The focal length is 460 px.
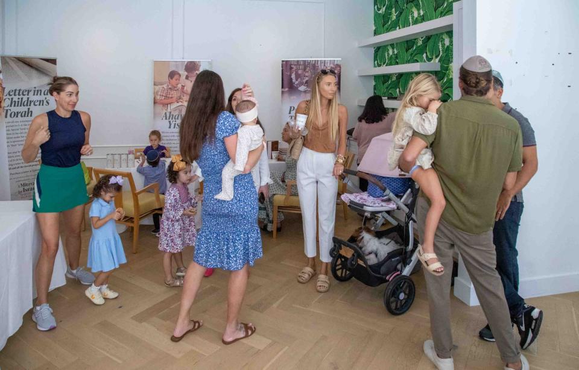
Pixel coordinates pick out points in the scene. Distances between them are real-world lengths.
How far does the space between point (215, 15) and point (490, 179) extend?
213 inches

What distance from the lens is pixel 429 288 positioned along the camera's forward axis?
2.38 m

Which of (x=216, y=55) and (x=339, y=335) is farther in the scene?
(x=216, y=55)

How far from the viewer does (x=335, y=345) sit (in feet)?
9.09

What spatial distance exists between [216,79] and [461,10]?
2.06 m

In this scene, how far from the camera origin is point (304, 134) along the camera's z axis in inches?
136

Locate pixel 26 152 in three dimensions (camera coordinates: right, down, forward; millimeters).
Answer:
(-1632, -204, 2840)

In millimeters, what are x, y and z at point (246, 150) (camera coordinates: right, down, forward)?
(-231, -185, 2484)

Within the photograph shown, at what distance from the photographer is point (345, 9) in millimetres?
6996

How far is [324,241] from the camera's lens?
3.62 m

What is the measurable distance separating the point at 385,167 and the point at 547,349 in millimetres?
1551

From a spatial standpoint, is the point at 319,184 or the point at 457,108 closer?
the point at 457,108

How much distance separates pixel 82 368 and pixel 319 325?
144 centimetres

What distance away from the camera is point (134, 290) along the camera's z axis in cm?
358

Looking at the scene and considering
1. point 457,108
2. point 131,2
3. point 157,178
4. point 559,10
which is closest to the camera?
point 457,108

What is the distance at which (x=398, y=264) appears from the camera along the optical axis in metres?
3.34

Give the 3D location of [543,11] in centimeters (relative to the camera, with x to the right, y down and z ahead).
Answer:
(173, -119, 312)

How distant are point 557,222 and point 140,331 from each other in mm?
3020

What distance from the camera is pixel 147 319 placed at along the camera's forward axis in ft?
10.1

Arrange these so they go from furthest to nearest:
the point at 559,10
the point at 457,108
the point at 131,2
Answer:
the point at 131,2 > the point at 559,10 > the point at 457,108

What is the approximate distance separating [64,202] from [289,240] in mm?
2447

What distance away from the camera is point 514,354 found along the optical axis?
2365 mm

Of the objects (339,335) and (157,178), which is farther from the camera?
(157,178)
